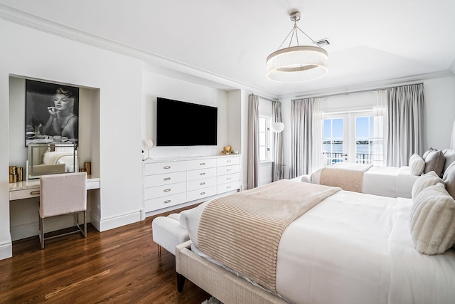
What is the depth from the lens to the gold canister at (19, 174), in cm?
258.0
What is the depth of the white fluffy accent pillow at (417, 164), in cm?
309.0
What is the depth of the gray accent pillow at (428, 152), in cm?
350.2
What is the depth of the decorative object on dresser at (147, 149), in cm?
363.5
